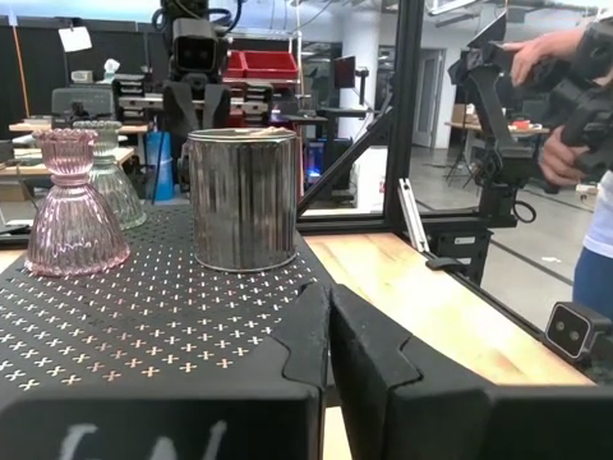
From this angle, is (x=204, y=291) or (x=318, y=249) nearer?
(x=204, y=291)

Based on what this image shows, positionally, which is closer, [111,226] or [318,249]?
[111,226]

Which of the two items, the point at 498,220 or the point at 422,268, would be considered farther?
the point at 498,220

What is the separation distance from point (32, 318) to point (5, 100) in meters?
5.294

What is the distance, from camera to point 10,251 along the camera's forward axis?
0.687m

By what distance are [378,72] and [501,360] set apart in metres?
4.142

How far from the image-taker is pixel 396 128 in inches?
29.91

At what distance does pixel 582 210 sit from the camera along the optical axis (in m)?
4.250

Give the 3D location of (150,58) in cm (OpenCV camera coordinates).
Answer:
(-175.6, -192.4, 456.4)

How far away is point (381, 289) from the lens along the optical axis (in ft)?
1.902

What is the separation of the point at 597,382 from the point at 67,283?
0.464 metres

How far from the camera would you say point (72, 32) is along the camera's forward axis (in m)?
4.321

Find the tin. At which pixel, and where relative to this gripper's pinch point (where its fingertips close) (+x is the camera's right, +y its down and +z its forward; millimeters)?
(244,198), offset (-46, -40, 153)

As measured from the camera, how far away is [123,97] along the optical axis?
458 millimetres

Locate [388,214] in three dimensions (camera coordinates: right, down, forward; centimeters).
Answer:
(16.2, -3.1, 82.6)

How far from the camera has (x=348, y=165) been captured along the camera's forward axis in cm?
78.4

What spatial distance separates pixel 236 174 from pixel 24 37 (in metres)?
5.351

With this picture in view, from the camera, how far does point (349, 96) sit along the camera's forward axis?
3.765 metres
